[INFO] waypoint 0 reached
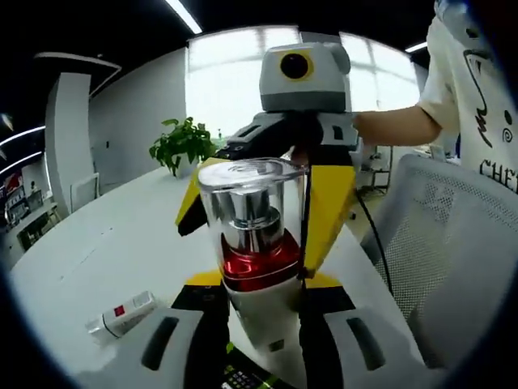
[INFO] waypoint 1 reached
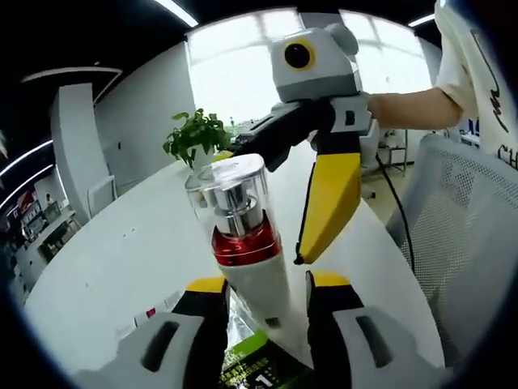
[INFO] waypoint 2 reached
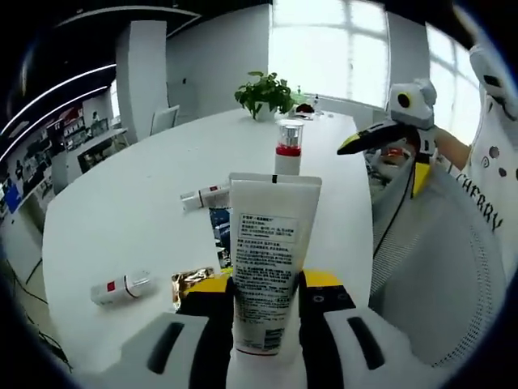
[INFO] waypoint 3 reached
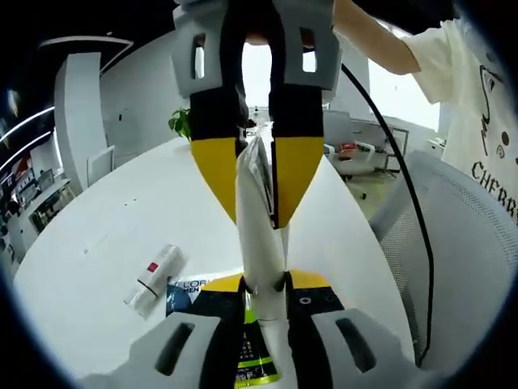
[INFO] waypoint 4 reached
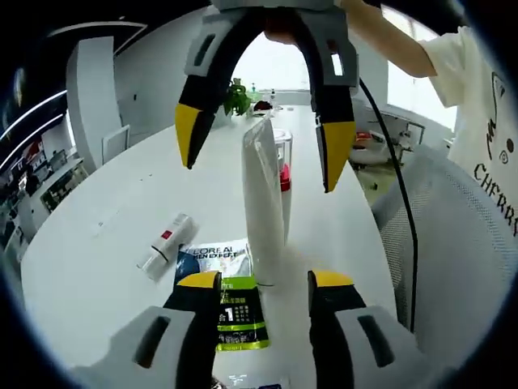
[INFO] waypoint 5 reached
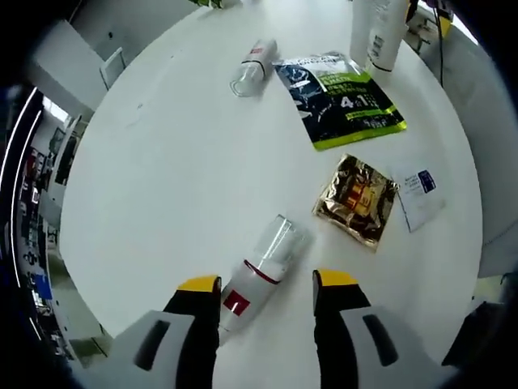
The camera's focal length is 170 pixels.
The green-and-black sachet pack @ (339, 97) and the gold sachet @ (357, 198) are 11 centimetres apart.
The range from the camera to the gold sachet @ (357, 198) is 13 centimetres.
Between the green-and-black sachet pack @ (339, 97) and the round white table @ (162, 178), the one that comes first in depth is the green-and-black sachet pack.
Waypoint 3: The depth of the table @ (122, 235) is 27 centimetres.
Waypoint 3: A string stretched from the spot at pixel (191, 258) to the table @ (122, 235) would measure 20 centimetres.
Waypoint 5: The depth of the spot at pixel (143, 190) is 18 centimetres.
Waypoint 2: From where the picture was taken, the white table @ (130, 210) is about 31 centimetres away.
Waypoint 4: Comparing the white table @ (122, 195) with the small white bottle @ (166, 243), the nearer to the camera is the small white bottle.
